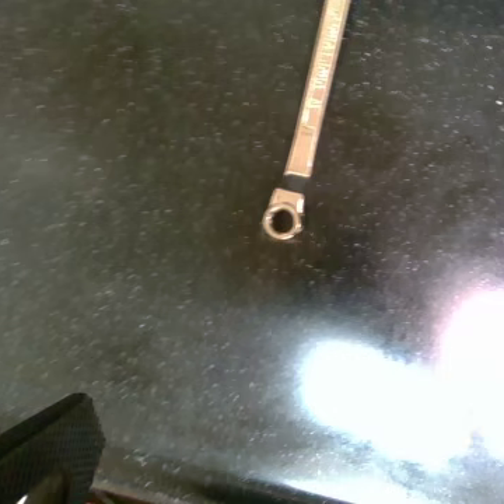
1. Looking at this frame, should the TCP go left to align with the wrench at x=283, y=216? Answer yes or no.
Yes
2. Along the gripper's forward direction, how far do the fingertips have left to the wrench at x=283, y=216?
15.0 centimetres
